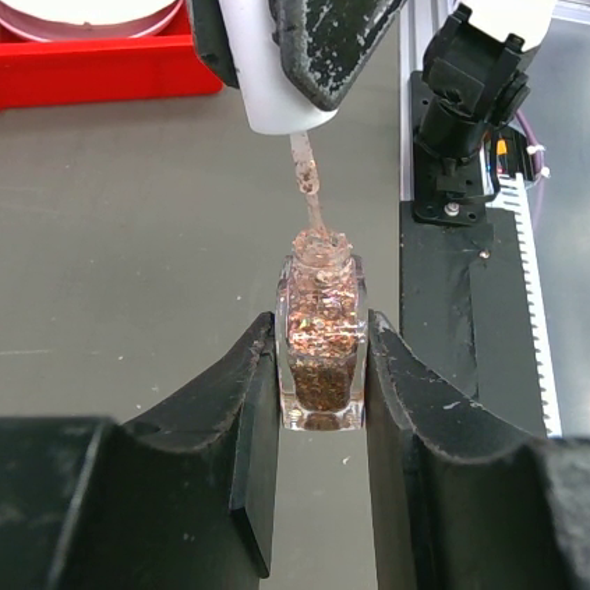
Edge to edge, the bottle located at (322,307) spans 19 mm.
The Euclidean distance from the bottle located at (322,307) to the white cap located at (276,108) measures 46 mm.
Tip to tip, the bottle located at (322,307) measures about 47 mm.
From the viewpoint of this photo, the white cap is 90 mm away.
